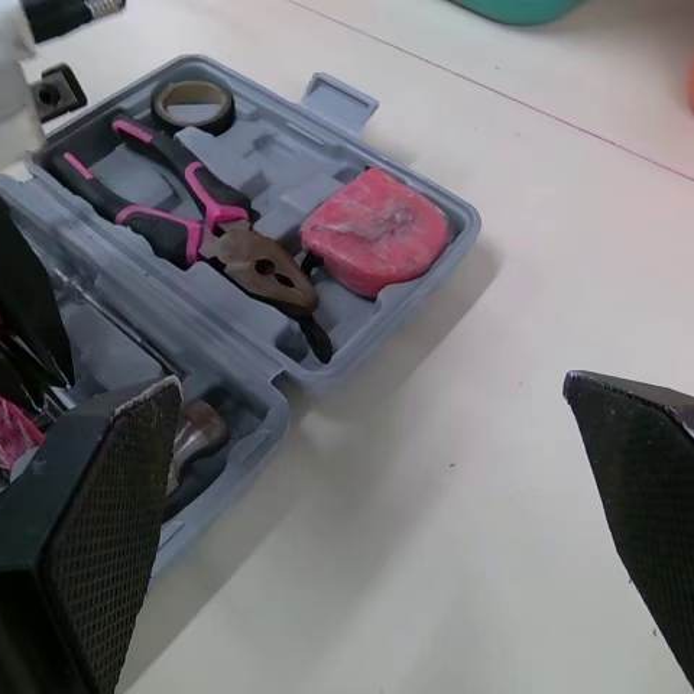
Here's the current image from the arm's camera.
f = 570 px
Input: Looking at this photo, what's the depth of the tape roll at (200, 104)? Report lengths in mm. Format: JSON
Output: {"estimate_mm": 309}
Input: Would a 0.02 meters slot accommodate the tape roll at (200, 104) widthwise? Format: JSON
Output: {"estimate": false}
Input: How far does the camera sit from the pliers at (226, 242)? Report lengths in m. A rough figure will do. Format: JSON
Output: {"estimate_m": 0.25}
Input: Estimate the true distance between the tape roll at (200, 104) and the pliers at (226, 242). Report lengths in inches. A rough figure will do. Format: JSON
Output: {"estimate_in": 4}
